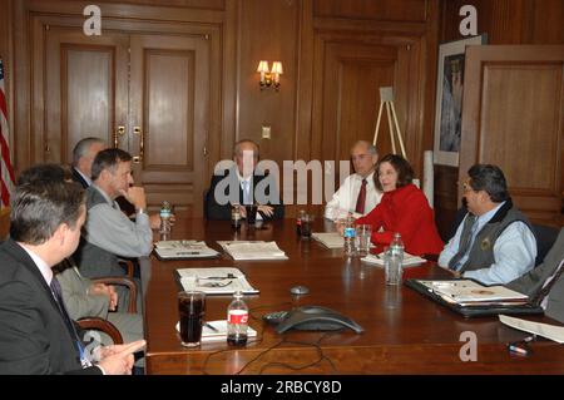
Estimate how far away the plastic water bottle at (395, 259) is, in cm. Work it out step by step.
Edges: (396, 233), (391, 285)
Real size ≈ 22.4 cm
Size in pixels = √((396 - 391)² + (285 - 233)²) = 52 px
Focal length ≈ 660 px
Distance from the camera = focal length · real size / size in pixels = 660 · 22.4 / 52 = 284.3 cm
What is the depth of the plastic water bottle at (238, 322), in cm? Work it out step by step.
Edges: (237, 291), (237, 346)
Real size ≈ 16.3 cm
Size in pixels = 346 - 291 = 55 px
Distance from the camera = focal length · real size / size in pixels = 660 · 16.3 / 55 = 195.6 cm
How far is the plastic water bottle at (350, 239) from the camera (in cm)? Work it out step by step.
Edges: (349, 217), (349, 256)
Real size ≈ 20.4 cm
Size in pixels = 256 - 217 = 39 px
Distance from the camera = focal length · real size / size in pixels = 660 · 20.4 / 39 = 345.2 cm
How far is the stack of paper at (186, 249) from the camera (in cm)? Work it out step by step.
Edges: (154, 253), (217, 251)
Real size ≈ 31.5 cm
Size in pixels = √((217 - 154)² + (253 - 251)²) = 63 px
Distance from the camera = focal length · real size / size in pixels = 660 · 31.5 / 63 = 330.0 cm
